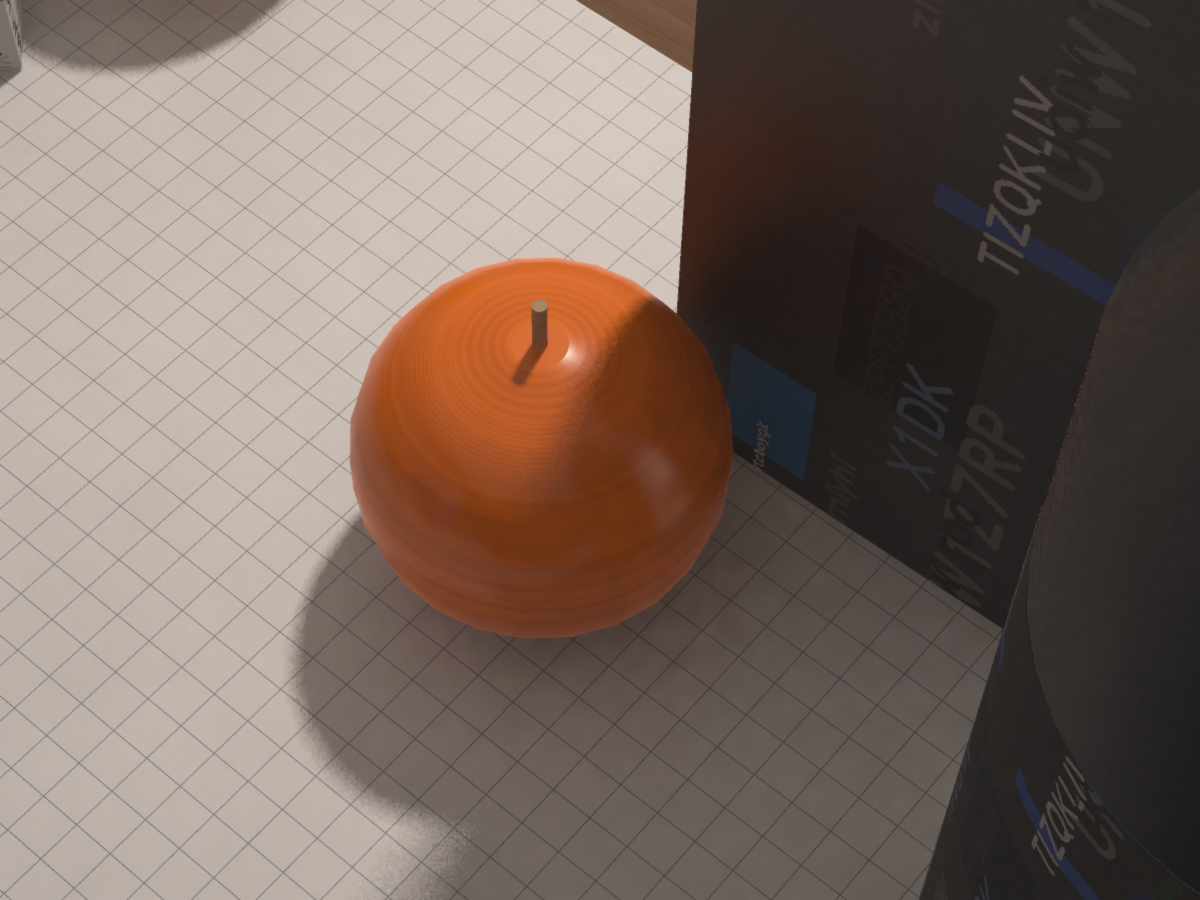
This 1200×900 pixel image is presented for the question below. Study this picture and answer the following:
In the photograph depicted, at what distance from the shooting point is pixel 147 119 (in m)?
0.481

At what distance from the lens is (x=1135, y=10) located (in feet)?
0.969

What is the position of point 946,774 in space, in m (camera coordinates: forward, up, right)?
(0.401, -0.055, 0.059)

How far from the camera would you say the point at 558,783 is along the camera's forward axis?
0.400 meters

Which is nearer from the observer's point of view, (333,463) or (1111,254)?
(1111,254)

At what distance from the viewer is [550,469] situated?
1.213 feet

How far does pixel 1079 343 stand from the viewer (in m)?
0.348

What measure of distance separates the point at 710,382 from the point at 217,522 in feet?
0.321

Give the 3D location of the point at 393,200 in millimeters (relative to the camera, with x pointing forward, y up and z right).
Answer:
(470, 50, -41)

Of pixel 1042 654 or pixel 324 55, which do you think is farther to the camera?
pixel 324 55

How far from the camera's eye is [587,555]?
1.231 feet

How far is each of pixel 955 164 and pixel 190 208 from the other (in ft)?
0.606

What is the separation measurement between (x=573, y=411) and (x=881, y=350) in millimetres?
52

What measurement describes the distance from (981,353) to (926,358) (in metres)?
0.013

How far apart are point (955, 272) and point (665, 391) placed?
0.052m

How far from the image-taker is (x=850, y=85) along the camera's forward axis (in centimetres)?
34.2

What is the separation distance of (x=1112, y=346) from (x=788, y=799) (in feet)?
0.638

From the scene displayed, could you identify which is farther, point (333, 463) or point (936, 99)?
point (333, 463)

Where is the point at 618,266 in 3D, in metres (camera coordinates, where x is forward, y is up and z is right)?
(0.461, 0.036, 0.004)

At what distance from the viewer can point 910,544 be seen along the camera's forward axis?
0.417 meters

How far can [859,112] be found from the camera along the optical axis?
345 millimetres

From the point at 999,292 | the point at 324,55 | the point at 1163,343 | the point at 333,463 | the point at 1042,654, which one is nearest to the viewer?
the point at 1163,343

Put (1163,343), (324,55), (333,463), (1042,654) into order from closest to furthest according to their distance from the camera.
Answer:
1. (1163,343)
2. (1042,654)
3. (333,463)
4. (324,55)
